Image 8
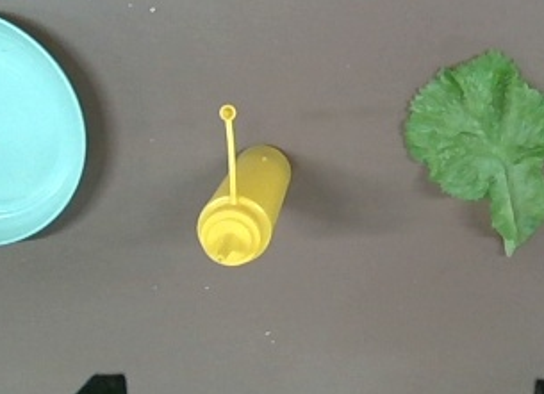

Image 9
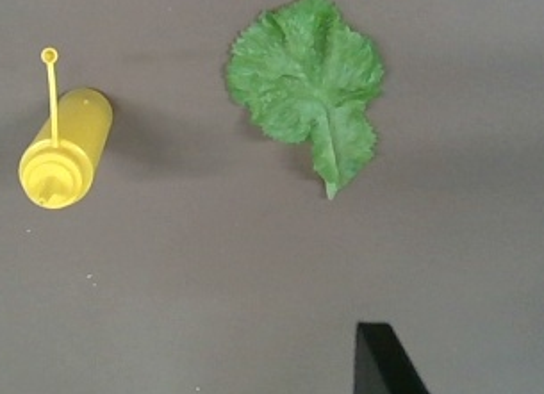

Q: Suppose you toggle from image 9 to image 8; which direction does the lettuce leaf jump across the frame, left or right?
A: Right
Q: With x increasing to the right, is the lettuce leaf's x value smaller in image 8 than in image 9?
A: No
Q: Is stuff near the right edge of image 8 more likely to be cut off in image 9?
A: No
